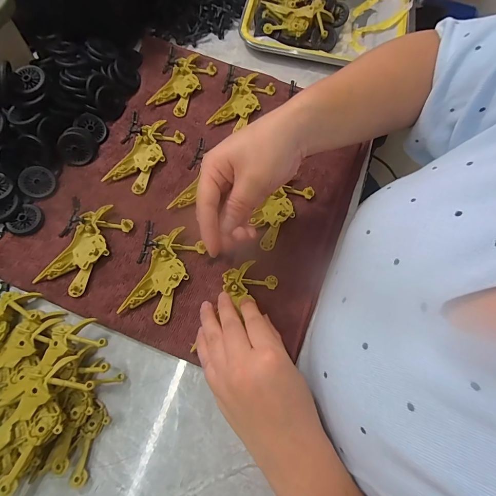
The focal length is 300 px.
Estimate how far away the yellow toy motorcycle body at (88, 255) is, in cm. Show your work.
Edge pixels: (33, 283), (132, 221)
Real size ~ 12.7 cm
Size in the image = sqrt((132 - 33)**2 + (283 - 221)**2) = 117 px
Distance from the camera = focal length * real size / size in the image = 300 * 12.7 / 117 = 32.6 cm
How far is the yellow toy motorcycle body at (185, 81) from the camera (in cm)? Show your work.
Edge pixels: (212, 62), (174, 115)
Real size ~ 8.9 cm
Size in the image = sqrt((212 - 174)**2 + (115 - 62)**2) = 65 px
Distance from the camera = focal length * real size / size in the image = 300 * 8.9 / 65 = 41.1 cm
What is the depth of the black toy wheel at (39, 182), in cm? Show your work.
Edge pixels: (17, 182), (56, 182)
Real size ~ 4.6 cm
Size in the image = 56 - 17 = 39 px
Distance from the camera = focal length * real size / size in the image = 300 * 4.6 / 39 = 35.4 cm
